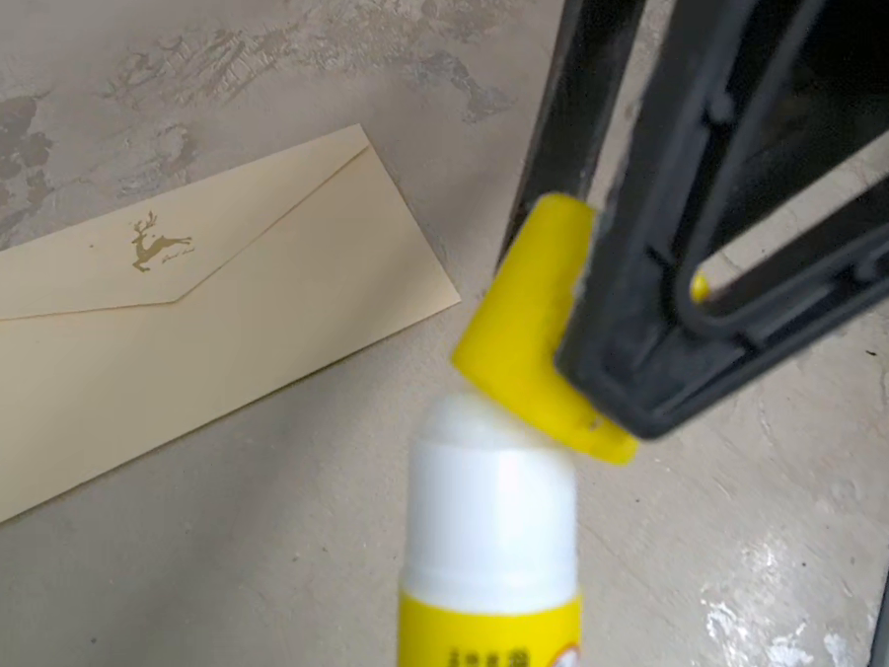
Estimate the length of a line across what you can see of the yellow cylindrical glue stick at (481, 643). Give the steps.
True span ≈ 2.2 cm
Endpoints: (399, 643), (579, 644)
Apparent span = √((579 − 399)² + (644 − 643)²) = 180 px
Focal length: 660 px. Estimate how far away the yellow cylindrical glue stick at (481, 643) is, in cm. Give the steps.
Distance = focal length × true span / apparent span = 660 × 2.2 / 180 = 8.1 cm
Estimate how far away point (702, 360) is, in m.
0.08
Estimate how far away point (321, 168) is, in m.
0.33
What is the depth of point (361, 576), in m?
0.24
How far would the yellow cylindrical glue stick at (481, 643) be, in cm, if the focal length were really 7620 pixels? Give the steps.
Distance = focal length × true span / apparent span = 7620 × 2.2 / 180 = 93.1 cm
